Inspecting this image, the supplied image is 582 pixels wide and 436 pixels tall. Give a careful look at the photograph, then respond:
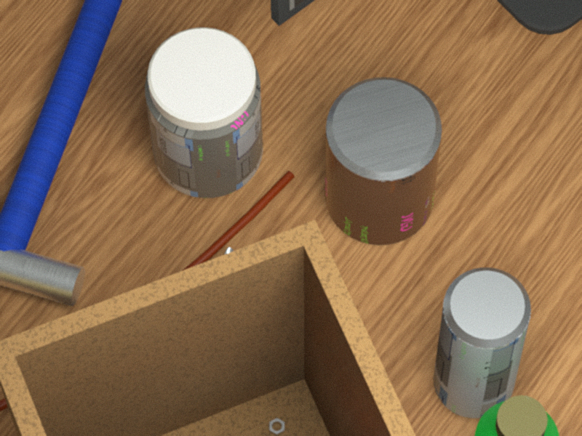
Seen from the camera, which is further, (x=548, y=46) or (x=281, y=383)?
(x=548, y=46)

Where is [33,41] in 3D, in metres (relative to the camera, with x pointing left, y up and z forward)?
(0.181, 0.124, 1.649)

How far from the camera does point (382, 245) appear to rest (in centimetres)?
157.8

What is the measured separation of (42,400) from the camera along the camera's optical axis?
1389mm

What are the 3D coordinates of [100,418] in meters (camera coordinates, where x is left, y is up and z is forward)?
(0.118, -0.124, 1.452)

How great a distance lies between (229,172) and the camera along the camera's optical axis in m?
1.563

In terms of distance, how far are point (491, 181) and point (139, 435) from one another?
30.1 centimetres

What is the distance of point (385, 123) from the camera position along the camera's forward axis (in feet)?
4.914

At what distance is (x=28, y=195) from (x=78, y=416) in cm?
19.9

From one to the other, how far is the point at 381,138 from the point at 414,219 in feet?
0.278

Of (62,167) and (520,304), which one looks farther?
(62,167)

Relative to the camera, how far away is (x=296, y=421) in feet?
5.012

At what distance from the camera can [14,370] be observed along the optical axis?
131.2cm

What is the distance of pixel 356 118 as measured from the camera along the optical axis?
149.9cm

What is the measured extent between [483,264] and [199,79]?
9.20 inches

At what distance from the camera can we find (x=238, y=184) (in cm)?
158.7

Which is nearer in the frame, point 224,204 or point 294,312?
point 294,312
